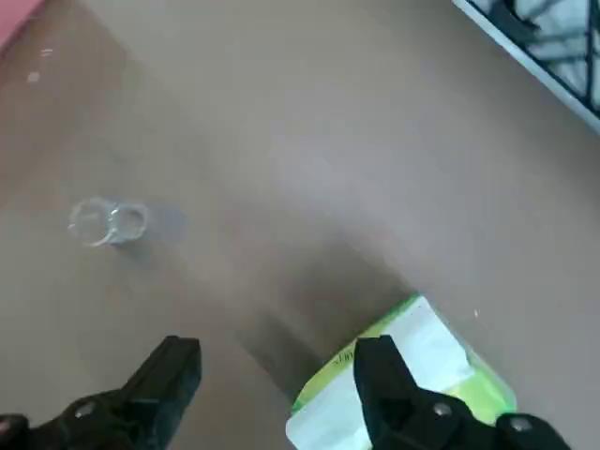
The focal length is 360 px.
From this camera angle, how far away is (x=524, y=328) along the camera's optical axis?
0.285m

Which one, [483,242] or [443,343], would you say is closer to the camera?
[443,343]

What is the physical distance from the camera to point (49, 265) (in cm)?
34.7

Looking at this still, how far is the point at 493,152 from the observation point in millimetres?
289

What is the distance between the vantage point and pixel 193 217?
326mm

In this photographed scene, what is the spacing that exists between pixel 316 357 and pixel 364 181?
0.509 feet

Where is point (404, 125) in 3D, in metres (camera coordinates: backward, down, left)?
(-0.299, -0.086, -0.084)

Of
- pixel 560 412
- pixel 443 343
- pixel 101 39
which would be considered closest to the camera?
pixel 443 343

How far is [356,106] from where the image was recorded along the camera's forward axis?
0.305 m

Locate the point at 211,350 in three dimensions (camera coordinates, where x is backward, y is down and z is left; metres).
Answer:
(-0.323, 0.108, 0.082)

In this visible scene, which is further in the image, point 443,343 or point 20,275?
point 20,275

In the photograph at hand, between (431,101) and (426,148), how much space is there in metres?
0.039

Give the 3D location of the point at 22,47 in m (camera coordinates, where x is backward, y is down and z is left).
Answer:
(-0.352, -0.177, 0.273)

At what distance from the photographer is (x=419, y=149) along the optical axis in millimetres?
297

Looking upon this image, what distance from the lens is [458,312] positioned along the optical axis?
29.2 centimetres

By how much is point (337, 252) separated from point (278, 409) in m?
0.146

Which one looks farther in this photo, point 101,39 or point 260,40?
point 101,39

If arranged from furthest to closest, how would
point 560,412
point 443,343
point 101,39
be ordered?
point 101,39
point 560,412
point 443,343

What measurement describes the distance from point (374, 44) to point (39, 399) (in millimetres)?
451

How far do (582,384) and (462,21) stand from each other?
11.94 inches

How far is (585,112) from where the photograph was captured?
27.9cm

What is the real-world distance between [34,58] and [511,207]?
1.499 feet

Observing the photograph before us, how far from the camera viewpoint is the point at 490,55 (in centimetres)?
28.9
